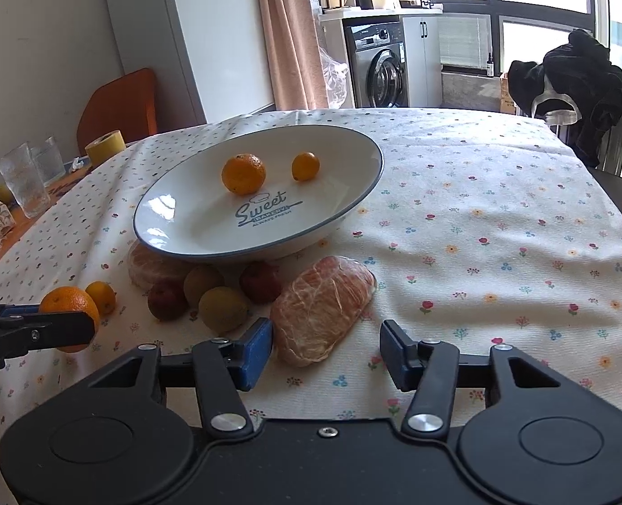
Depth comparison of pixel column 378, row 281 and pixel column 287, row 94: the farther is pixel column 287, row 94.
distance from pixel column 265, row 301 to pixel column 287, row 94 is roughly 120cm
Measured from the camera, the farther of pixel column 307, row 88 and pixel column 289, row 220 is pixel column 307, row 88.
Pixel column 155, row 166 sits 44cm from the camera.
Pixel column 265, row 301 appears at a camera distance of 20cm.
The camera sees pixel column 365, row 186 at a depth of 22cm.
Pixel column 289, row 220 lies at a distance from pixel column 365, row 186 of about 7cm.
